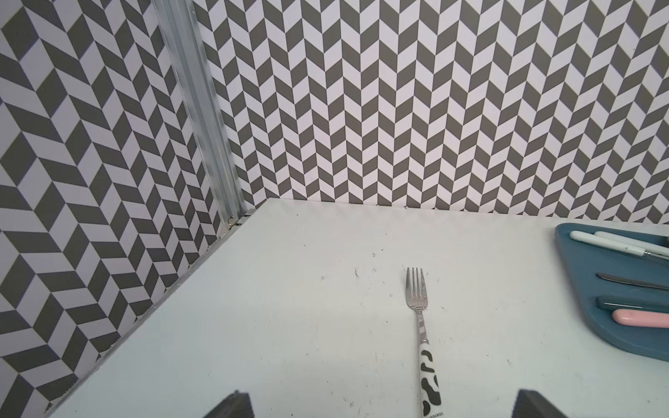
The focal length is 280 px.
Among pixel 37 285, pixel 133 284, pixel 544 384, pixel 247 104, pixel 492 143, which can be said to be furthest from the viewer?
pixel 247 104

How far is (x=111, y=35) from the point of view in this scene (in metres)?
0.369

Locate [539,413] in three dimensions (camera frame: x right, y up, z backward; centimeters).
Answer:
(5.9, -5.5, -6.9)

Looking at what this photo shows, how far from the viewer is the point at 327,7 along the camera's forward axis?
16.61 inches

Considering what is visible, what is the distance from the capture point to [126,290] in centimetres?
36.1

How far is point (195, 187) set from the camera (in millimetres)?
494

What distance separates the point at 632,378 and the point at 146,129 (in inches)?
23.19

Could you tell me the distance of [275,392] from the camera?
0.223 meters

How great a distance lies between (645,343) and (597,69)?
13.87 inches

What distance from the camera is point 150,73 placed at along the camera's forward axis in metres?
0.417

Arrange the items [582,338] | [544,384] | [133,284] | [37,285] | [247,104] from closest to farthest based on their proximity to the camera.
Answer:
[544,384] < [582,338] < [37,285] < [133,284] < [247,104]

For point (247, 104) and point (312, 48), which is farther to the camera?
point (247, 104)

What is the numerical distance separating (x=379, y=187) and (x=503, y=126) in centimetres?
22.1

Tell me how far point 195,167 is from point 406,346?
42.6cm

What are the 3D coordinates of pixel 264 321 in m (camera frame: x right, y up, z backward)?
(-0.071, -0.111, -0.290)

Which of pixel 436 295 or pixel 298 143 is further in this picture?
pixel 298 143

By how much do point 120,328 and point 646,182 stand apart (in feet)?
2.615

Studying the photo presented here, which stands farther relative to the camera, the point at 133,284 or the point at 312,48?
the point at 312,48

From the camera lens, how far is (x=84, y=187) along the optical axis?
0.325m

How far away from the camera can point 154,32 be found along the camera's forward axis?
1.405ft

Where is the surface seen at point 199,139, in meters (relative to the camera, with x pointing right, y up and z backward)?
(-0.219, 0.104, -0.504)

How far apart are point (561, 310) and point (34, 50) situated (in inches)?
22.18

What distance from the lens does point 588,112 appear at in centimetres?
39.8
